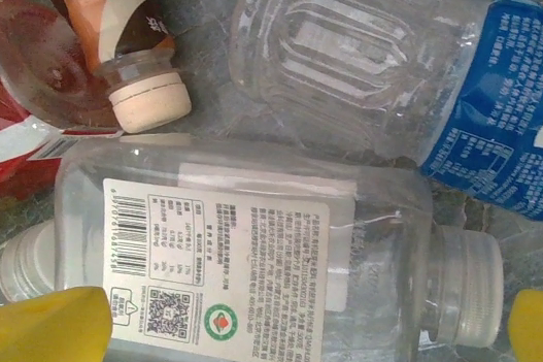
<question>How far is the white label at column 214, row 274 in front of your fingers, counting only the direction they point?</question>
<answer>Estimated 1.6 inches.</answer>
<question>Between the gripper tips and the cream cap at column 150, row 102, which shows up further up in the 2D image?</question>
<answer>The cream cap at column 150, row 102 is further up in the 2D image.</answer>
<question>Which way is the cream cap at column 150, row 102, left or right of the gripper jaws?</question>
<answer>Left for the cream cap at column 150, row 102.</answer>
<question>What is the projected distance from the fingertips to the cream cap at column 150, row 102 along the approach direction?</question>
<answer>3.7 inches or so.</answer>
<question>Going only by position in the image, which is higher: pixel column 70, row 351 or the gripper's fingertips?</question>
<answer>The gripper's fingertips are higher in the image.</answer>
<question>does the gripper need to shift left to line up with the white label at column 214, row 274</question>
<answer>Yes</answer>
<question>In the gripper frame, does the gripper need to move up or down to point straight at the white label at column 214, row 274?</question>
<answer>It's down.</answer>
